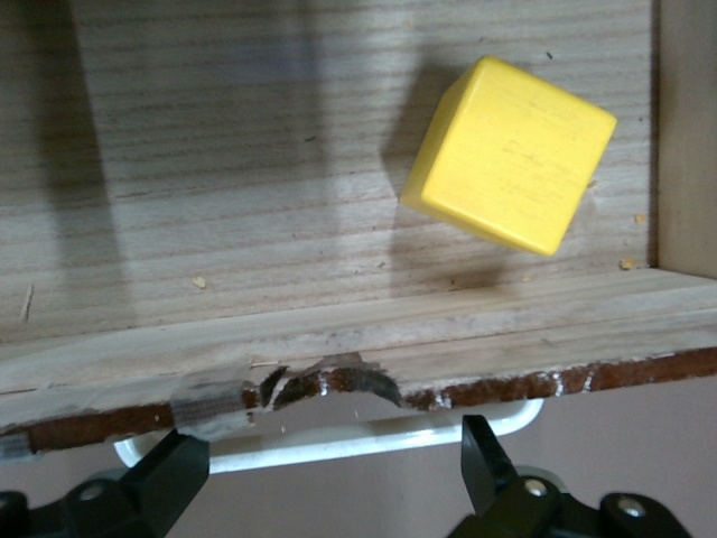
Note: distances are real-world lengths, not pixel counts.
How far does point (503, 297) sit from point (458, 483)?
0.619 feet

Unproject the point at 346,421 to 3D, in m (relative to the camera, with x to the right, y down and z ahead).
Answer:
(-0.011, 0.103, 0.302)

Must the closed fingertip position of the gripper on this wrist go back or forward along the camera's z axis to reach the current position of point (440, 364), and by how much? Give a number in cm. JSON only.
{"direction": "back", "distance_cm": 3.0}

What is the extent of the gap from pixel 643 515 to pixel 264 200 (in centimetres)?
18.7

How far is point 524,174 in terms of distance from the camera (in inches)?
6.70

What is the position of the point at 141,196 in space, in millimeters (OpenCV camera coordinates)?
(-108, -38, 211)

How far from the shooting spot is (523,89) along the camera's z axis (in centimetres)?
16.6

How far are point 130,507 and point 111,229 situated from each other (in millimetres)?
150

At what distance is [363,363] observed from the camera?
0.447 feet

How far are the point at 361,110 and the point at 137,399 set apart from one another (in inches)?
6.33

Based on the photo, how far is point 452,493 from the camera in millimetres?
326

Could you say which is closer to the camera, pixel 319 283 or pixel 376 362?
pixel 376 362

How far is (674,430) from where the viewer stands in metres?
0.332

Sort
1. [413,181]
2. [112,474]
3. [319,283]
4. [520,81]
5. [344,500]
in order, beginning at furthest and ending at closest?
1. [344,500]
2. [319,283]
3. [413,181]
4. [520,81]
5. [112,474]

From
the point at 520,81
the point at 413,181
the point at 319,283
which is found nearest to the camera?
the point at 520,81

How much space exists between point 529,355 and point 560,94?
0.104 m

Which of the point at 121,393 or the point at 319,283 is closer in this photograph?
the point at 121,393

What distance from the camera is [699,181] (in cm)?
20.9

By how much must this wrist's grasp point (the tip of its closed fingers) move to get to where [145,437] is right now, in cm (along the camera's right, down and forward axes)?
(-7.9, 0.6, 1.4)

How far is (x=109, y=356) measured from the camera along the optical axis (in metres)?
0.169

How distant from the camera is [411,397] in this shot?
11.9cm

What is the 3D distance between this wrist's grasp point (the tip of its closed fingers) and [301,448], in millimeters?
38

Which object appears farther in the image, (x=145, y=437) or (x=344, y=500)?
(x=344, y=500)

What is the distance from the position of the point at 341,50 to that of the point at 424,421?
18.2cm

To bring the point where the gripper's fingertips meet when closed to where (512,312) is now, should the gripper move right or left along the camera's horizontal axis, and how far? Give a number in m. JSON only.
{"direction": "right", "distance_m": 0.071}

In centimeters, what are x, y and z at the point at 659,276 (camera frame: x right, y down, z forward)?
(15.0, 0.1, 21.7)

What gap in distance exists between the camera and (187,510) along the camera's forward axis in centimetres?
31.4
